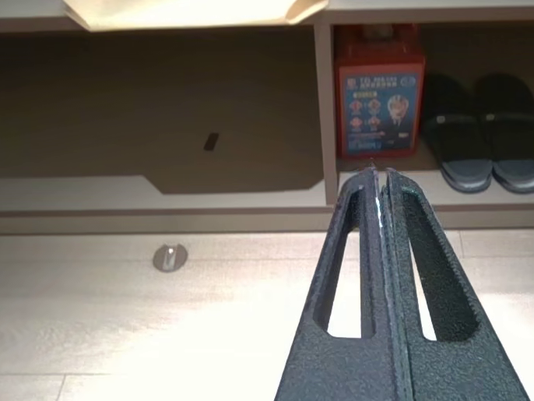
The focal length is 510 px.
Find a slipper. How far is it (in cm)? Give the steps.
Location: (449, 123)
Endpoints: (427, 142), (478, 125)
Span in the image = √((478 − 427)² + (142 − 125)²) = 54 px
Actual span ≈ 9.6 cm
Distance = focal length × actual span / span in the image = 510 × 9.6 / 54 = 90.7 cm
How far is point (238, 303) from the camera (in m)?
0.811
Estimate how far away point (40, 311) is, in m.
0.808
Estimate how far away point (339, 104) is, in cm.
80.0
